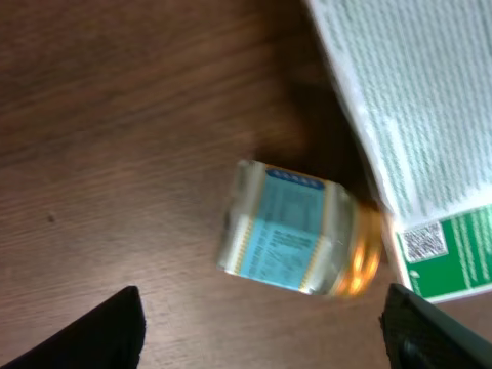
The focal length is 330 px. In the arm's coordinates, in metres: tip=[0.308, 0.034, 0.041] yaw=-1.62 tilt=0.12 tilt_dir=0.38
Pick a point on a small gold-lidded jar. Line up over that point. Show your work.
Small gold-lidded jar: at (302, 235)
Where the gripper would land: (266, 273)
Gap right in the picture: about 0.011 m
Gap up in the picture: about 0.015 m
Picture right, in the arm's axes = (cos(yaw), sin(yaw)) = (cos(-1.62), sin(-1.62)) = (-0.049, -0.999)
Picture up, in the arm's axes = (-sin(yaw), cos(yaw)) = (0.999, -0.049)
Move = gap right * picture right + gap up * picture up = 0.011 * (-0.049, -0.999) + 0.015 * (0.999, -0.049) = (0.014, -0.012) m
Goal = tip + move = (0.308, 0.034) + (0.014, -0.012) = (0.322, 0.022) m
Length of the move = sqrt(0.014^2 + (-0.012)^2) = 0.018 m
Already lined up (within 0.02 m)? 0.018 < 0.02, so yes
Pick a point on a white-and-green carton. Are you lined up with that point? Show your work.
White-and-green carton: at (419, 51)
Where the gripper would land: (266, 273)
Gap right in the picture: about 0.042 m
Gap up in the picture: about 0.068 m
Picture right, in the arm's axes = (cos(yaw), sin(yaw)) = (cos(-1.62), sin(-1.62)) = (-0.049, -0.999)
Picture up, in the arm's axes = (-sin(yaw), cos(yaw)) = (0.999, -0.049)
Move = gap right * picture right + gap up * picture up = 0.042 * (-0.049, -0.999) + 0.068 * (0.999, -0.049) = (0.066, -0.045) m
Goal = tip + move = (0.308, 0.034) + (0.066, -0.045) = (0.374, -0.011) m
Length of the move = sqrt(0.066^2 + (-0.045)^2) = 0.080 m
Lined up (within 0.02 m)? 0.080 >= 0.02, so no
